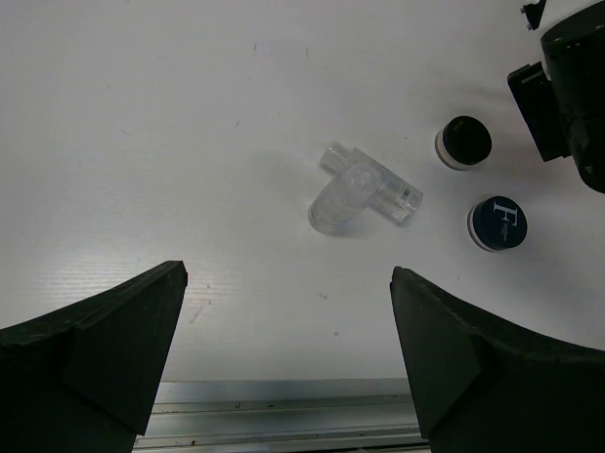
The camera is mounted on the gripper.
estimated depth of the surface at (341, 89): 467 millimeters
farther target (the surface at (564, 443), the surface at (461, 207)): the surface at (461, 207)
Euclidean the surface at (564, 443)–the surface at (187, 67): 457 millimeters
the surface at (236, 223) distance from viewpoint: 396 millimeters
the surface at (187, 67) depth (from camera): 428 millimeters
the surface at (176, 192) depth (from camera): 390 millimeters
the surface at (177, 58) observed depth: 428 millimeters
